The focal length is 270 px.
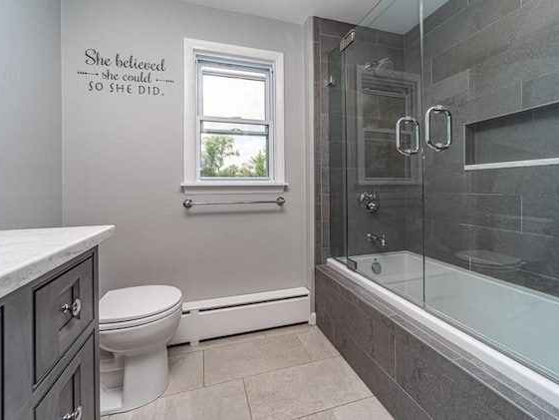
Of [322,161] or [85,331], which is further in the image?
[322,161]

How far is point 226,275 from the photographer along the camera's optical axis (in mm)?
1958

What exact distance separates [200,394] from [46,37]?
2090 mm

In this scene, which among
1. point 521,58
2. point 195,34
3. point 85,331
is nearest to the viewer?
point 85,331

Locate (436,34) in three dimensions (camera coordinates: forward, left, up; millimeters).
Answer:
(1933, -1129, 1258)

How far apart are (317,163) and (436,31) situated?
1247 mm

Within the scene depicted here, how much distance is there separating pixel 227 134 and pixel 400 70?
1.40m

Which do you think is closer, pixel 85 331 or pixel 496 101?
pixel 85 331

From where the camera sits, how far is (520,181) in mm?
1586

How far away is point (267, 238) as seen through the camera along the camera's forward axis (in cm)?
205

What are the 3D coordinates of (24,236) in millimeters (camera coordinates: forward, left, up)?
(712, 688, -73)

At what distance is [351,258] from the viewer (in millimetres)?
1907

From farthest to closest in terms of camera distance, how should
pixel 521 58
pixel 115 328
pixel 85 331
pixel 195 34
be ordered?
pixel 195 34 > pixel 521 58 > pixel 115 328 > pixel 85 331

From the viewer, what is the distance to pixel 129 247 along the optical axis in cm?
176

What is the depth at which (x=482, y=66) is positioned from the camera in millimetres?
1726

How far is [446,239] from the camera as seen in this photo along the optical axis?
1962 mm

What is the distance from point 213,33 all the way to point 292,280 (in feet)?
6.24

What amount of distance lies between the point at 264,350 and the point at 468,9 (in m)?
2.60

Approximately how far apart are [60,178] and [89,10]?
1.06 m

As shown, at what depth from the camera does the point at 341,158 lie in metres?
2.10

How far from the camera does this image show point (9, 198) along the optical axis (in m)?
1.16

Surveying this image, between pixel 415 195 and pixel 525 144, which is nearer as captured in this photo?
pixel 525 144

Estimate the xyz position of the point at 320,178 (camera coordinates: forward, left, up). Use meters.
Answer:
(2.06, -0.31, 0.24)
